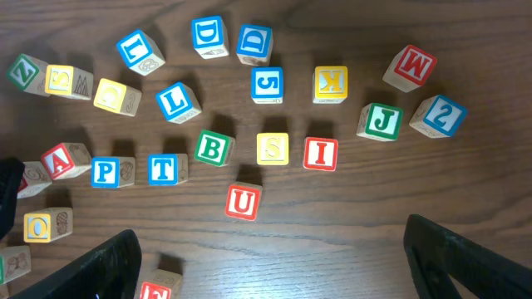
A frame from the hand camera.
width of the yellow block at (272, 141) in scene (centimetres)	3
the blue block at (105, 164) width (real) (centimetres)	3
